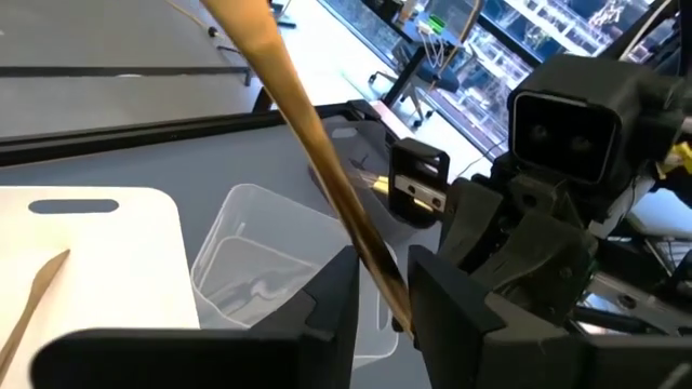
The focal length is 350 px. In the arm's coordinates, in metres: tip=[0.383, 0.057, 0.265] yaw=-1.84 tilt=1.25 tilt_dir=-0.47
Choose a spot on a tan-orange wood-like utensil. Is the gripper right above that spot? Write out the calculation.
Tan-orange wood-like utensil: at (44, 276)
Spot straight below the gripper: (381, 259)
Offset right in the image ~ -0.152 m
Offset up in the image ~ 0.102 m (measured in the arm's xy plane; from this camera angle, the point appears below the landing spot)
Image right, in the arm's axes = (cos(yaw), sin(yaw)) = (cos(-1.84), sin(-1.84)) = (-0.266, -0.964)
Image up, in the arm's axes = (-sin(yaw), cos(yaw)) = (0.964, -0.266)
Move = offset right * image right + offset up * image up = -0.152 * (-0.266, -0.964) + 0.102 * (0.964, -0.266) = (0.139, 0.119) m
Goal = tip + move = (0.383, 0.057) + (0.139, 0.119) = (0.522, 0.176) m
Length of the move = sqrt(0.139**2 + 0.119**2) = 0.183 m
Lined up (within 0.02 m)? 0.183 >= 0.02, so no
